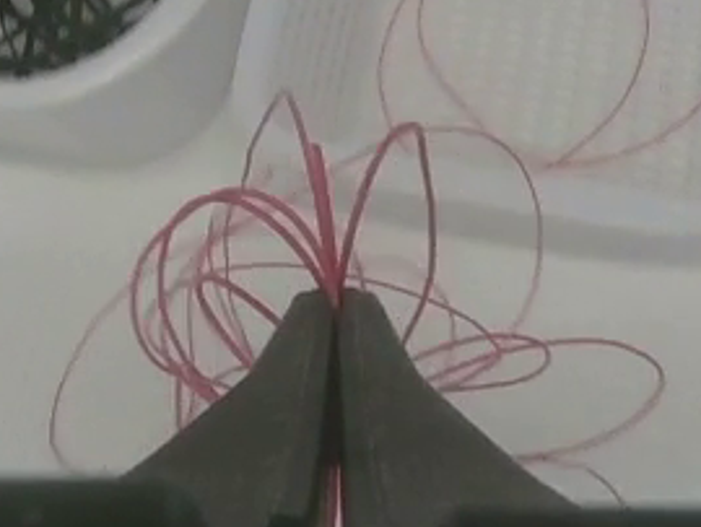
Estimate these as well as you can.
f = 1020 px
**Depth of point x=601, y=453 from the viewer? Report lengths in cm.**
About 49 cm.

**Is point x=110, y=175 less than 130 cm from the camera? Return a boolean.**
true

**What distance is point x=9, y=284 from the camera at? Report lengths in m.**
Around 0.55 m.

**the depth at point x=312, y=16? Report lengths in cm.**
Estimated at 49 cm.

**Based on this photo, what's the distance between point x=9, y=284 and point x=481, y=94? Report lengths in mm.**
approx 276 mm

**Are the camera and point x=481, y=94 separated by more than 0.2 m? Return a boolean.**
true

